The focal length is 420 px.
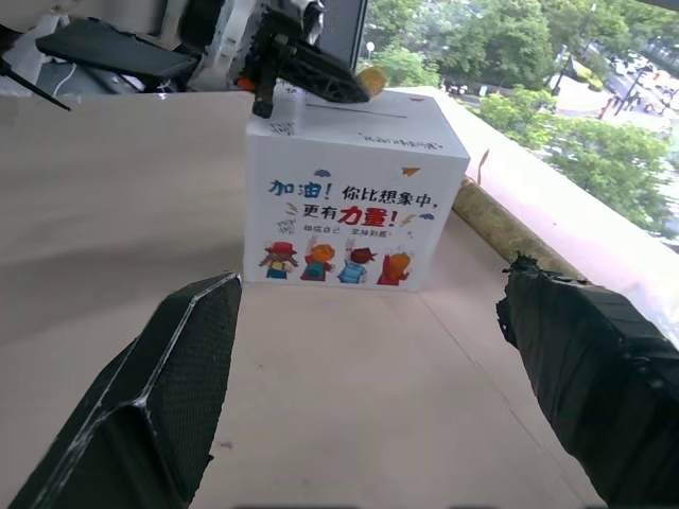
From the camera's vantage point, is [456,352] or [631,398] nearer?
[631,398]

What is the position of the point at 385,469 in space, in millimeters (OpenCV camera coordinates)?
(35, 146, 272)

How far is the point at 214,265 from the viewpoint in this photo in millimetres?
387

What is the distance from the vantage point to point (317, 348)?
337 millimetres

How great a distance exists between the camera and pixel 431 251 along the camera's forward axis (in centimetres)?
37.5

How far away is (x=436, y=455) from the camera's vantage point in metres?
0.28

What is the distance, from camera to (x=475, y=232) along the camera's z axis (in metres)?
0.50

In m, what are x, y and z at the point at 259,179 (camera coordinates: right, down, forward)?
(-0.057, -0.054, 0.325)

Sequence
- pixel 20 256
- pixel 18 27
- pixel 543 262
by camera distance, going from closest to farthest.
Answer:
pixel 18 27 < pixel 20 256 < pixel 543 262

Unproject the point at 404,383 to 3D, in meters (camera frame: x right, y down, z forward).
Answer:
(0.056, 0.106, 0.326)

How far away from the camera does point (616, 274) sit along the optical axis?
1.469 ft

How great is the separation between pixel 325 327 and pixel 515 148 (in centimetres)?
48.1

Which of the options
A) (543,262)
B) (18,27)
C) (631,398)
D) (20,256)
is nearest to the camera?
(631,398)

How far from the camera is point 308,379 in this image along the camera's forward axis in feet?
1.03

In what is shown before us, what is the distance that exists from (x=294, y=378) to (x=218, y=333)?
9.44 inches

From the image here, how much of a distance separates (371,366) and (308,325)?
2.50 inches

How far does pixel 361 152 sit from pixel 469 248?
8.75 inches

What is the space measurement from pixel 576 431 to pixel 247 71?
1.023ft

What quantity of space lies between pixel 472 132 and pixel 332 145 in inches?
18.01

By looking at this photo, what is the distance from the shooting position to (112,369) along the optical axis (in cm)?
6.5

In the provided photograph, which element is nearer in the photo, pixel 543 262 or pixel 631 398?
pixel 631 398

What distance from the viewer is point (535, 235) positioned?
1.424 ft

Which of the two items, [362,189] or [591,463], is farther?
[362,189]
